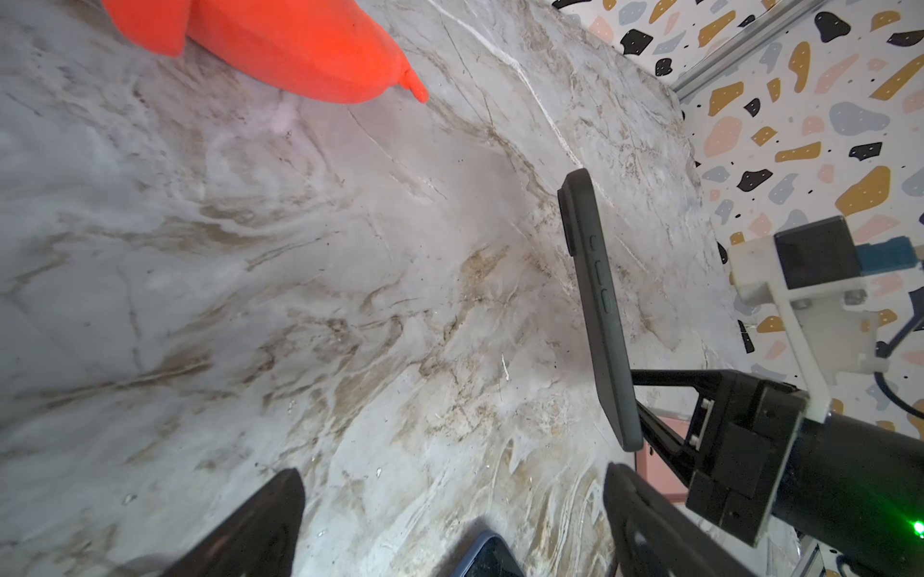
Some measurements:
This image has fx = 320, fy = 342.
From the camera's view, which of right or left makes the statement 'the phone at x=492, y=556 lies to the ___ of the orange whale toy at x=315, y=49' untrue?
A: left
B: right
A: left
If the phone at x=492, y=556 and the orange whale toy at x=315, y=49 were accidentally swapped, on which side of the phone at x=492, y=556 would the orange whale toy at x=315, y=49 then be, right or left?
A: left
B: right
B: right
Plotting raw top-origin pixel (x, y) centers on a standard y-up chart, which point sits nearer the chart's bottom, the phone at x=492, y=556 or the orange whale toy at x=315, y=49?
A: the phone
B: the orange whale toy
B: the orange whale toy
